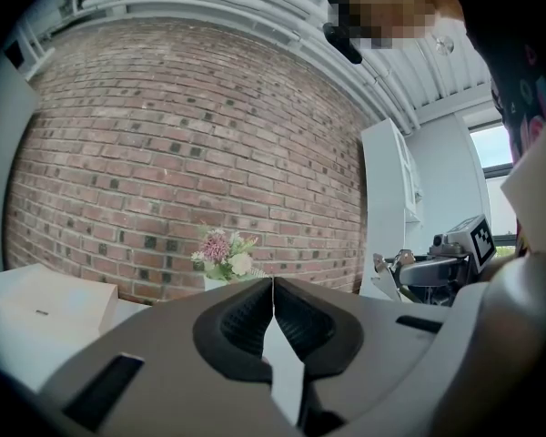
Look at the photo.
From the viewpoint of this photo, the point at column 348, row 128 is 36.9 inches away.
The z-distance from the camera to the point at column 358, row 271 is 35.5 inches.
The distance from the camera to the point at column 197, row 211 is 18.3 inches.
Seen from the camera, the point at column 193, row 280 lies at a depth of 17.7 inches.
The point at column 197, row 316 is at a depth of 2.0 inches.
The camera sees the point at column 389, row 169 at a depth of 28.6 inches.
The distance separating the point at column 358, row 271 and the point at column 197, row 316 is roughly 44.8 inches.
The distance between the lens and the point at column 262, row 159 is 23.1 inches.
